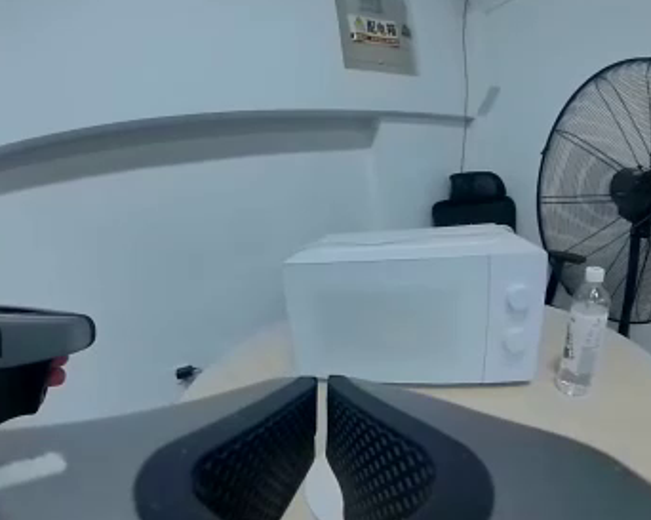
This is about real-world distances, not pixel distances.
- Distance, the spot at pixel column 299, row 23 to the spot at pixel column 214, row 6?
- 0.375 m
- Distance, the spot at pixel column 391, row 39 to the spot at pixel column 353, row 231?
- 1.041 m
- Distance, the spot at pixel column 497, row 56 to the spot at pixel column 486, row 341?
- 1.675 m
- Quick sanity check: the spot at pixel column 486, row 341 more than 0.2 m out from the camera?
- Yes
